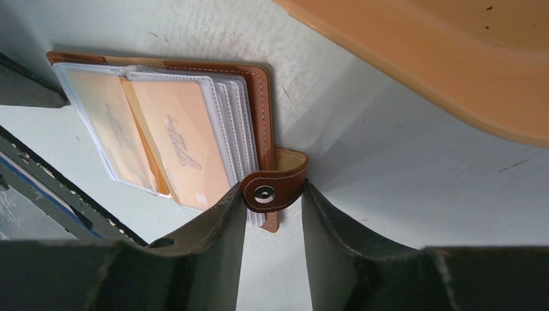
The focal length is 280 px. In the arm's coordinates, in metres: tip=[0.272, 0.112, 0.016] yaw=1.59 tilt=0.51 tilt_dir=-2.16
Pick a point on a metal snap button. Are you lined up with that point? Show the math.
Metal snap button: at (263, 194)
Going straight down, the gripper lands at: (273, 187)
Offset right in the picture ≈ 0.002 m
Offset up in the picture ≈ 0.009 m (as if seen from straight overhead; perspective puts the point's pixel below the landing spot)
Picture right, in the arm's axes = (cos(yaw), sin(yaw)) = (cos(1.59), sin(1.59)) = (-0.019, 1.000)
Picture up, in the arm's axes = (-sin(yaw), cos(yaw)) = (-1.000, -0.019)
Move = offset right × picture right + offset up × picture up = 0.002 × (-0.019, 1.000) + 0.009 × (-1.000, -0.019) = (-0.009, 0.002) m
Goal = tip + move = (0.272, 0.112) + (-0.009, 0.002) = (0.263, 0.114) m
Distance to move = √((-0.009)² + 0.002²) = 0.009 m
Lined up (within 0.02 m)? 0.009 < 0.02, so yes
